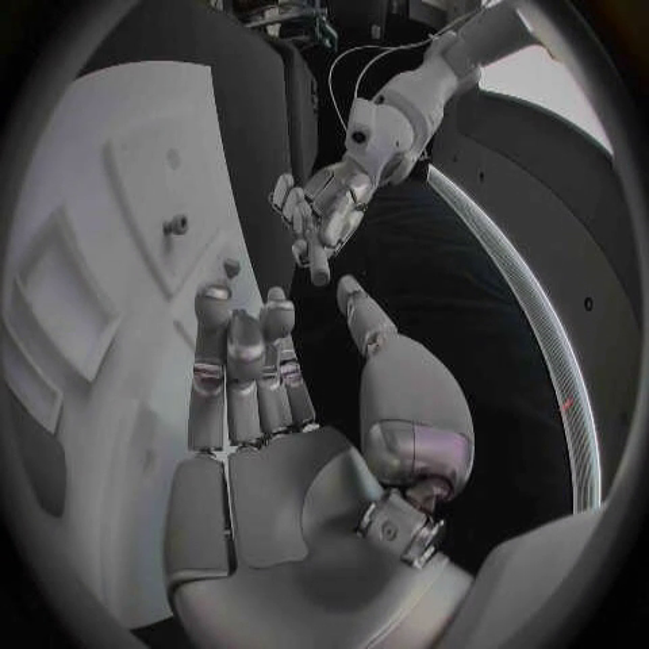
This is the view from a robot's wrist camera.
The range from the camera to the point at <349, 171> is 22 centimetres.
